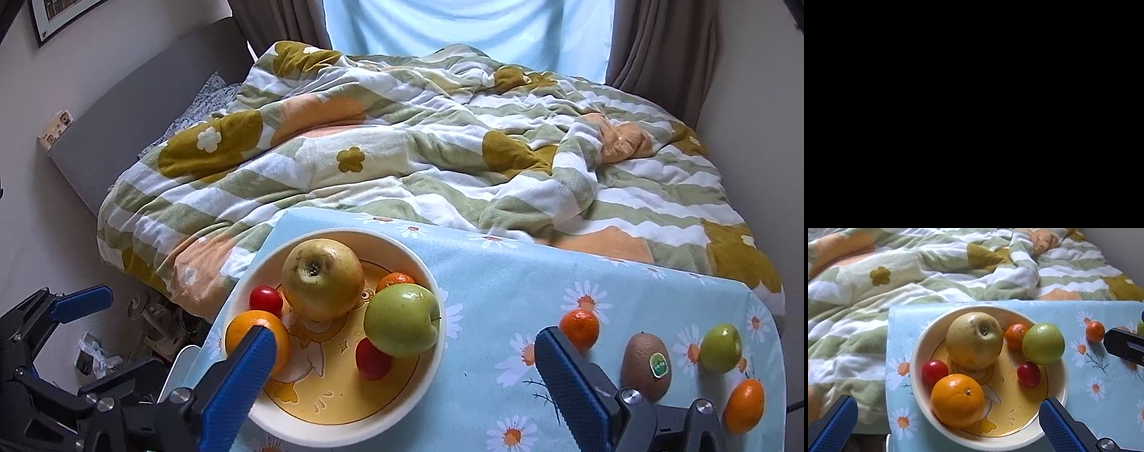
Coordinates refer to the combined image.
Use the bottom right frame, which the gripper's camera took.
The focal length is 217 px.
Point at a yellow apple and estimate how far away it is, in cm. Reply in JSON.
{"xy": [974, 340], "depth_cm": 24.0}
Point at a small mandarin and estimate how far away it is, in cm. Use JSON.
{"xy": [1015, 336], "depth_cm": 28.4}
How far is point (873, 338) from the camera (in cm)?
48.0
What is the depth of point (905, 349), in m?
0.302
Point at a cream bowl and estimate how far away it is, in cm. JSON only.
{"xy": [986, 443], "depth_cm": 20.0}
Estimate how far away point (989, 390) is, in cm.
26.5
